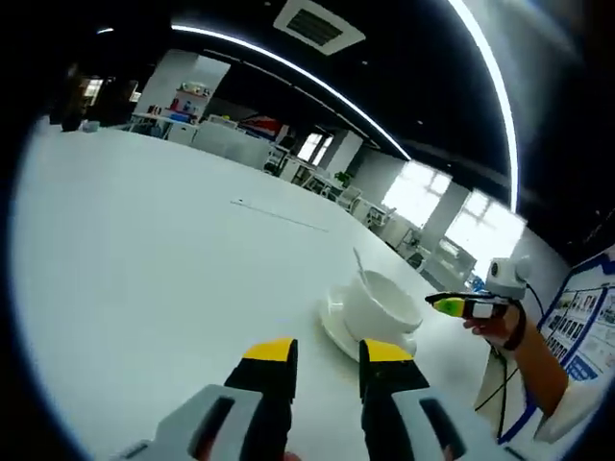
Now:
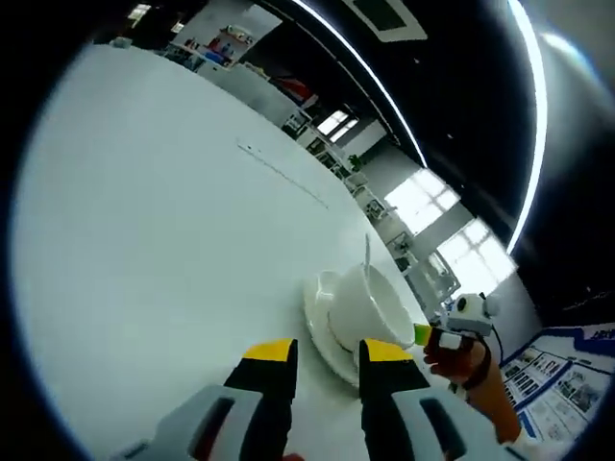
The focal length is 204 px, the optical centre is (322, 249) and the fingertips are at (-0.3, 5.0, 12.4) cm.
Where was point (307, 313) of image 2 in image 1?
[325, 325]
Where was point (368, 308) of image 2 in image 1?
[375, 309]
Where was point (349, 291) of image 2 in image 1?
[354, 297]
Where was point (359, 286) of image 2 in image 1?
[361, 291]
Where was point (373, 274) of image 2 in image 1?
[372, 277]
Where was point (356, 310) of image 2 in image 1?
[366, 313]
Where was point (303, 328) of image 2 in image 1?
[325, 338]
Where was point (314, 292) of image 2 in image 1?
[327, 306]
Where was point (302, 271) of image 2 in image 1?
[314, 293]
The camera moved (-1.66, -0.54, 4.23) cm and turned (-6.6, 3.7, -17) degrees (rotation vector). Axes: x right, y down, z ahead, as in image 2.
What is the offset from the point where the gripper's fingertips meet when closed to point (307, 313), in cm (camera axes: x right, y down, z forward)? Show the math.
Same point in image 1: (325, 325)
Lens distortion: too large to triangulate
Depth by eye ~ 18.6 cm
Right of the camera ~ -1.4 cm
Down from the camera ~ 6.1 cm
Offset = (right, down, depth) - fingertips = (-1.4, 6.1, 18.6) - (-0.3, 5.0, 12.4) = (-1.1, 1.1, 6.2) cm
If I closed now, would that point be between the fingertips? no
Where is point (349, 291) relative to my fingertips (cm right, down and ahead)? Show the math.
Same point in image 1: (354, 297)
Lens distortion: small
Corrected for the turn = (354, 297) rotated by (6.6, -3.7, 17) degrees = (329, 278)
Disparity in x = 329 - 349 = -20 px
Pixels from centre = 329 - 322 = 7 px
Depth = (focal length * move right - pixels from centre * move ahead) / disparity = (204 * (-1.66) - 7 * 4.23) / (-20) = (-338.64 - 29.61) / (-20) = -368.25 / (-20) = 18.4 cm
Right of the camera = (x - centre x) * depth / focal length = (349 - 322) * 18.4 / 204 = 2.4 cm
Down from the camera = (y - centre y) * depth / focal length = (291 - 249) * 18.4 / 204 = 3.8 cm
Offset = (right, down, depth) - fingertips = (2.4, 3.8, 18.4) - (-0.3, 5.0, 12.4) = (2.7, -1.2, 6.0) cm
If I closed now, would that point be between the fingertips? no
